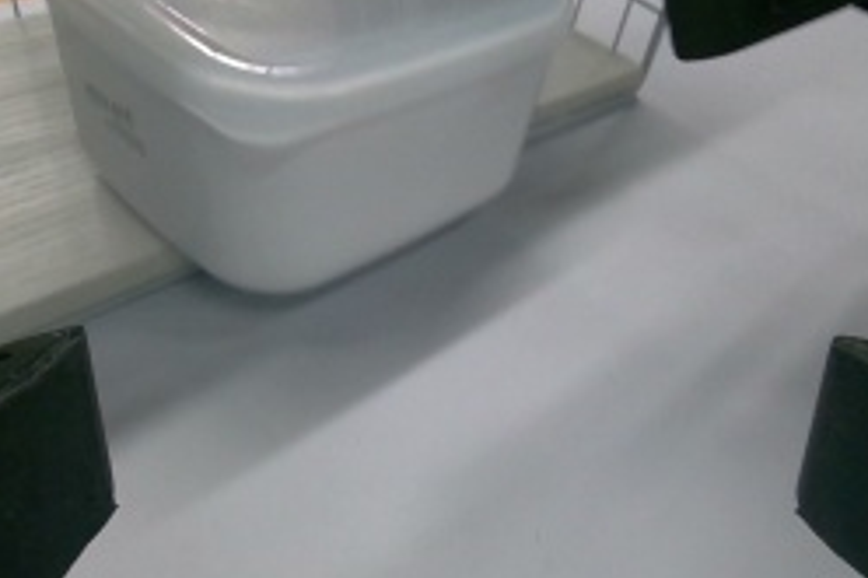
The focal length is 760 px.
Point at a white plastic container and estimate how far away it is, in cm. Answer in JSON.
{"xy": [306, 92], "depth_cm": 16.3}
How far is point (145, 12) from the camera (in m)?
0.165
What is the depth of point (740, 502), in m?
0.202
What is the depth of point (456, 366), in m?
0.224
